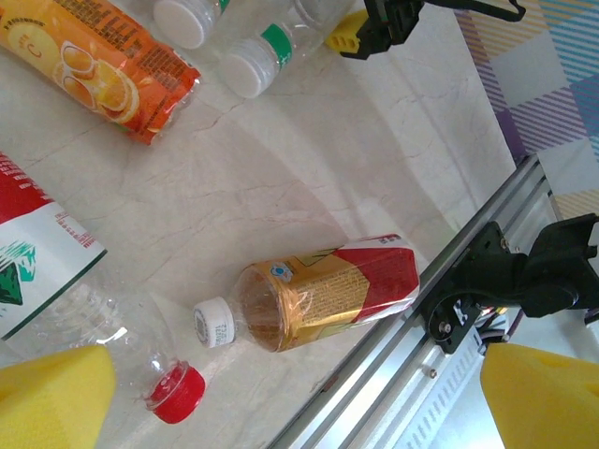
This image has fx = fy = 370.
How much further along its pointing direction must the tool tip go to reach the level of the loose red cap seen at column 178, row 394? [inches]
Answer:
About 3.1 in along the axis.
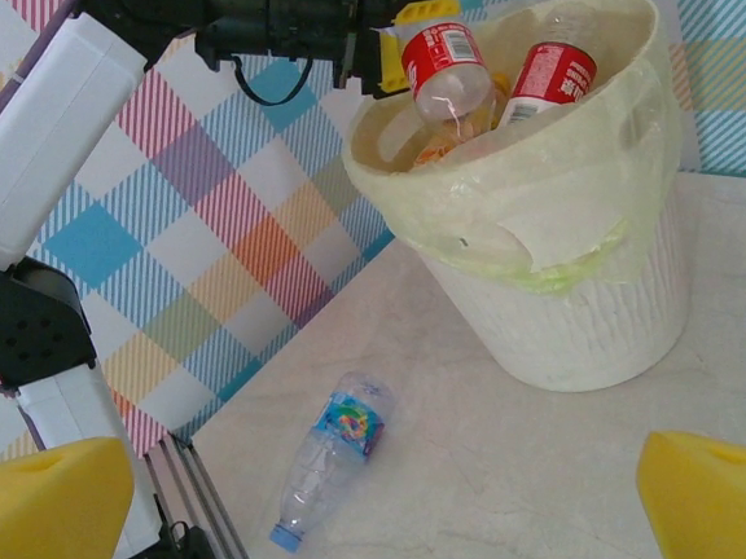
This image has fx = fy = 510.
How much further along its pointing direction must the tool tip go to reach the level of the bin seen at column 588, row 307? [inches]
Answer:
About 11.4 in along the axis.
